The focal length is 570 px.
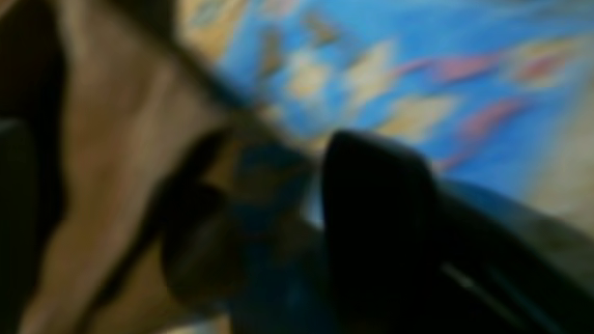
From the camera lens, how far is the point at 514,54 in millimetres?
142

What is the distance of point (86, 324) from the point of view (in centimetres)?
15.9

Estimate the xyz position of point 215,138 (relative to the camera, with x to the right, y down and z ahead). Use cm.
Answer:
(-2.3, -0.8, 15.6)

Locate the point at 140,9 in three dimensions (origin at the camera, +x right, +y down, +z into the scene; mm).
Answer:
(-54, -54, 192)

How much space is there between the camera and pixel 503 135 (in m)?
0.138

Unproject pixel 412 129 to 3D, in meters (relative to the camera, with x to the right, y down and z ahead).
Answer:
(0.026, -0.009, 0.146)

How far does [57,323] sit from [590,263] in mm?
136

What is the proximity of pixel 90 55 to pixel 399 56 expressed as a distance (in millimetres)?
88

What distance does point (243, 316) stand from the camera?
149 millimetres

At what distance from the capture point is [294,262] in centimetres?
14.8

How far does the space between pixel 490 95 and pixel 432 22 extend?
0.079ft

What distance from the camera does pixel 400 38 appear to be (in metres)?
0.154

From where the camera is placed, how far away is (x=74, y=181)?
0.545 feet

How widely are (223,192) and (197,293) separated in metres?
0.029

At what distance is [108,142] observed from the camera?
165mm

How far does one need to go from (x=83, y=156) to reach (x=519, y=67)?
118 mm

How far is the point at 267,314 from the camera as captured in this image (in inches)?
5.77
